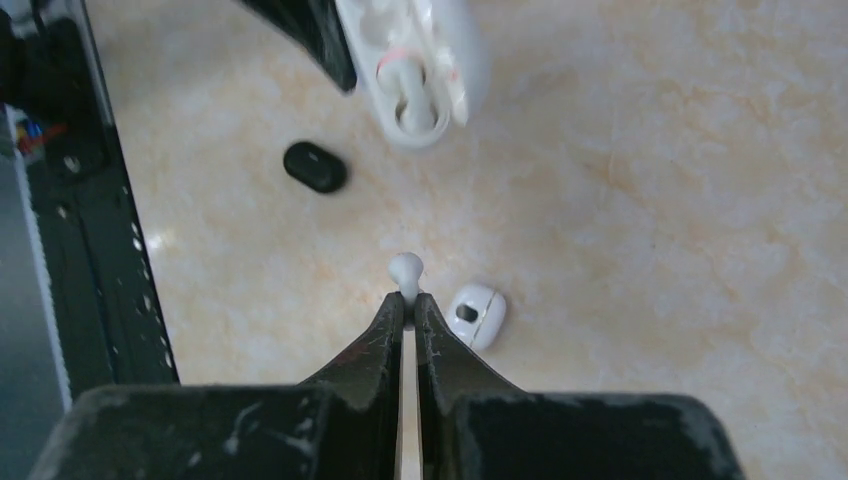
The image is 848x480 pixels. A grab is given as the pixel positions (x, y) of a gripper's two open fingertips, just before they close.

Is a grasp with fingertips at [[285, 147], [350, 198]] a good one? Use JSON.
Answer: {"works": true}

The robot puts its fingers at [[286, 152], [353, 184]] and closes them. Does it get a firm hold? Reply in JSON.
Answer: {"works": true}

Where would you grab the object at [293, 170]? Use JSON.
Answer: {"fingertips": [[302, 196], [334, 143]]}

